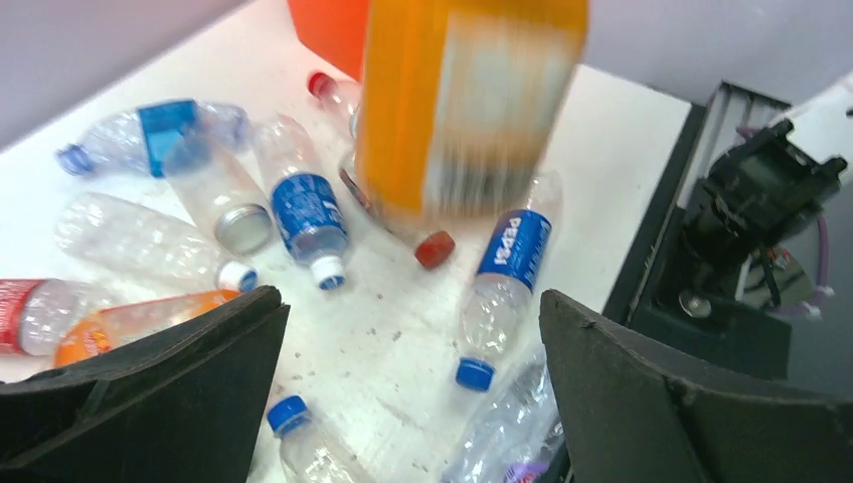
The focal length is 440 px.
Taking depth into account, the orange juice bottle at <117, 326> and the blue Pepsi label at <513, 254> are 0.333 m apart.
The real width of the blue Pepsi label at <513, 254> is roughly 0.048 m.
